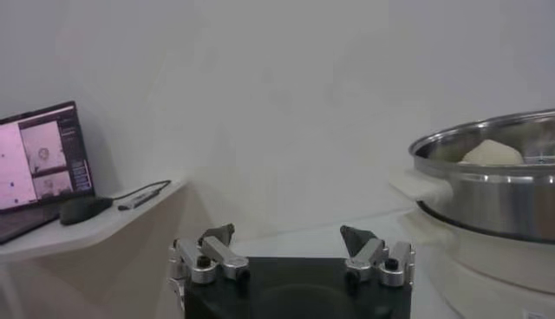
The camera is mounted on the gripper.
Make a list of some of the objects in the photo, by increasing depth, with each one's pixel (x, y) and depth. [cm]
silver steamer pot: [518, 203]; 26.3 cm
white electric cooker: [480, 276]; 32.1 cm
black computer mouse: [75, 211]; 54.0 cm
laptop: [44, 162]; 73.3 cm

